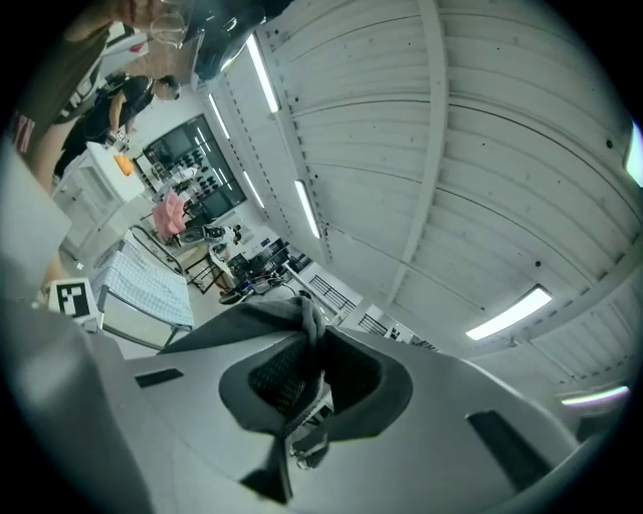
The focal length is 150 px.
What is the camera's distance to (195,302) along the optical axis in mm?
2193

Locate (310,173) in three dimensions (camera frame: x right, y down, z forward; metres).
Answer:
(-0.194, -1.357, 2.384)

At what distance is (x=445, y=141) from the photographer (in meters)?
0.835

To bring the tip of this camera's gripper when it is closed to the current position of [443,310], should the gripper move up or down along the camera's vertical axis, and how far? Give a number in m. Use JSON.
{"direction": "down", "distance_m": 0.901}

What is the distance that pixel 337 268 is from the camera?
13.778 feet

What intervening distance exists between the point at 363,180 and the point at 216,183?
5.361m

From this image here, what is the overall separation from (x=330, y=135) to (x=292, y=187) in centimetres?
169.1

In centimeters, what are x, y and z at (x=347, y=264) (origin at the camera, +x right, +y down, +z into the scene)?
(60.7, 28.1, 366.8)

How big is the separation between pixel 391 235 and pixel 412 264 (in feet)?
1.758

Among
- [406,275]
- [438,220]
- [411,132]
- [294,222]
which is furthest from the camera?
[294,222]

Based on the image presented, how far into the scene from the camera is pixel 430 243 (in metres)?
1.577

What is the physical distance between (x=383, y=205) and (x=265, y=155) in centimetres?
292.0

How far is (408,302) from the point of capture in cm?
268.3

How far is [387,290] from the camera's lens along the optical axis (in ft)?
9.894

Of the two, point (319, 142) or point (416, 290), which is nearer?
point (319, 142)

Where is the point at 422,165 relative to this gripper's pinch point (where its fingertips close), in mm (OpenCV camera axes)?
(926, -863, 1019)

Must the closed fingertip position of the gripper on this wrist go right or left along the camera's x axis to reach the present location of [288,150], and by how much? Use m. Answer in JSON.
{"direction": "left", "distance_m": 0.493}

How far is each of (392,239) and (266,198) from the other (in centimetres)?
418.1

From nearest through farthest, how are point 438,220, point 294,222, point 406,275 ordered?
1. point 438,220
2. point 406,275
3. point 294,222

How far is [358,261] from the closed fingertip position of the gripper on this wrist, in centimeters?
317.2

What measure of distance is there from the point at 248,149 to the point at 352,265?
3.962m

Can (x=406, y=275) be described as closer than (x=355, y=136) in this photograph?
No

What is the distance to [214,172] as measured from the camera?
428.9cm

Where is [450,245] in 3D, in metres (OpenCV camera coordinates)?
(1.415, -0.085, 1.377)

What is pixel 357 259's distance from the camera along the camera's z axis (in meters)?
3.168

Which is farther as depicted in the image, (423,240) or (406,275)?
(406,275)

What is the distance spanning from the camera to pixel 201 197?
4319 millimetres
